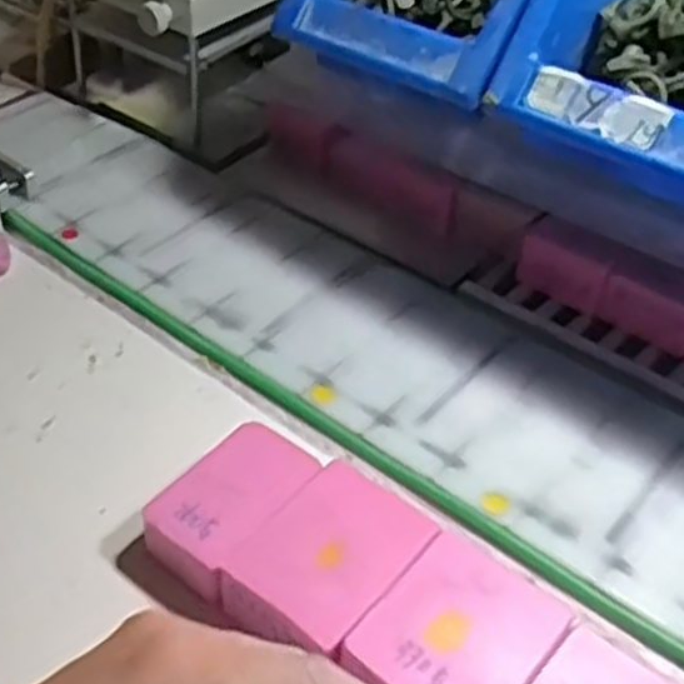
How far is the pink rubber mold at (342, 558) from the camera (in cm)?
37.7
